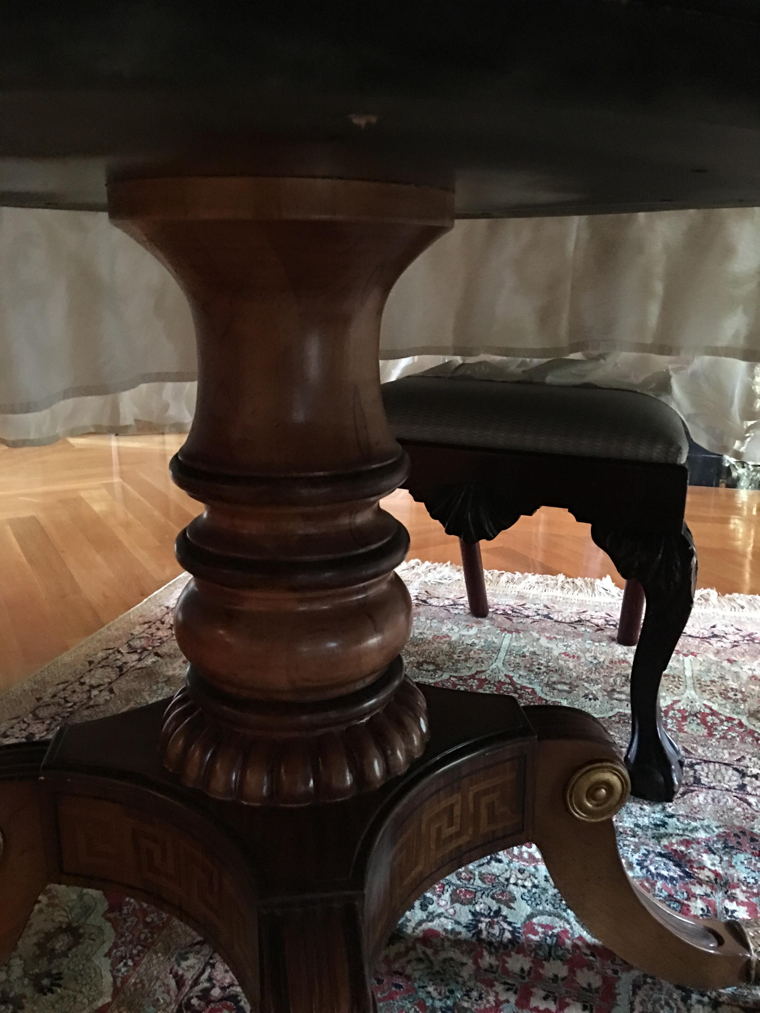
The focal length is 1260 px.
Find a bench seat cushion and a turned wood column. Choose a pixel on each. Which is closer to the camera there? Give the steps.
Bench seat cushion: pixel (534, 418), depth ≈ 155.3 cm
Turned wood column: pixel (291, 480), depth ≈ 108.1 cm
Comparison: 108.1 < 155.3
Answer: turned wood column
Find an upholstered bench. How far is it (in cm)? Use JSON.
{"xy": [574, 473], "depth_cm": 152.3}
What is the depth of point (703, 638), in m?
2.009
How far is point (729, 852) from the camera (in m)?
1.449
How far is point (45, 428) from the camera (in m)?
1.978
